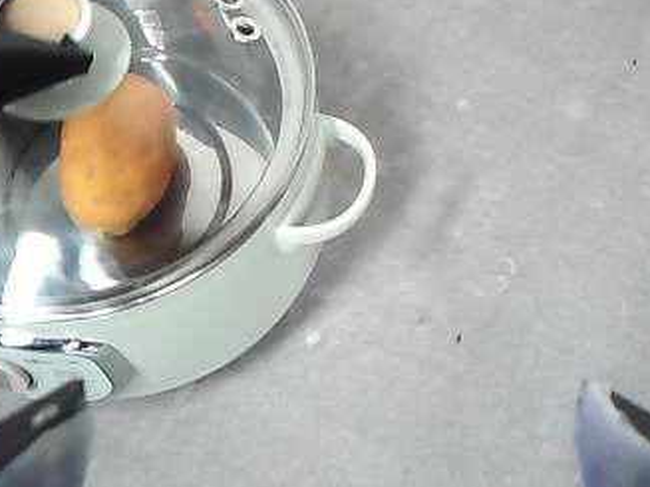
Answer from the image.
The arm's lateral step to align the jaws with the pot located at (183, 315) is 7.1 cm left.
The left/right gap between the gripper fingers and the potato located at (118, 154) measures 11.2 cm left.
The distance from the camera to the potato located at (118, 154) is 46.5 cm.
The pot located at (183, 315) lies ahead of the gripper tips, along the gripper axis, by 26.4 cm.
